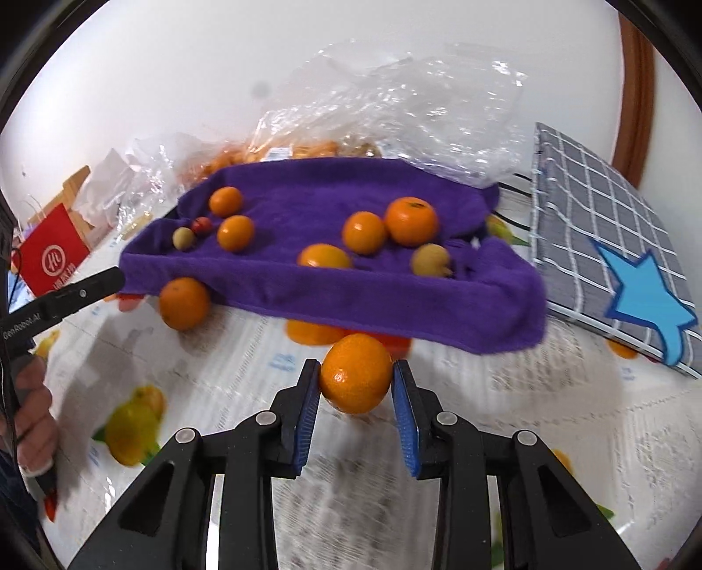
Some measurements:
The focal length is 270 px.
The real-world width of the large orange at (356, 367) is close to 3.0 centimeters.
The large orange at (356, 367) and the grey checked cushion at (574, 210) differ in depth, and the closer of them is the large orange.
Given the smaller orange at (235, 234) and the oval orange fruit at (184, 299), the farther one from the lens is the smaller orange.
